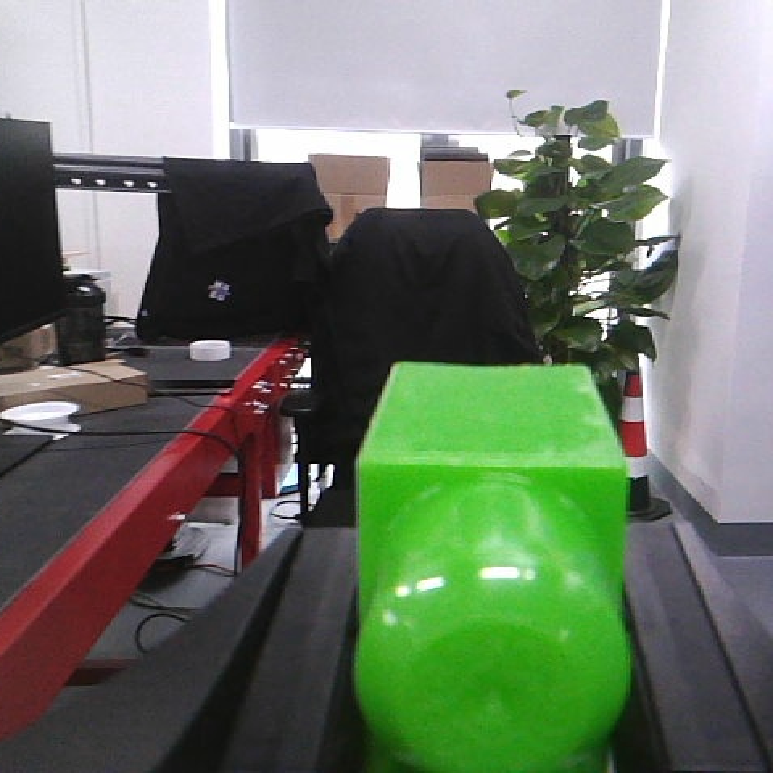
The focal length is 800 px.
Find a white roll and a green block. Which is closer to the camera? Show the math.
White roll: pixel (210, 350), depth ≈ 174.9 cm
Green block: pixel (493, 661), depth ≈ 7.7 cm
Depths: 7.7 < 174.9
Answer: green block
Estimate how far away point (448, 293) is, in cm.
202.7
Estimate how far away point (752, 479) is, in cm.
245.8
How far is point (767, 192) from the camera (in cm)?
230.1
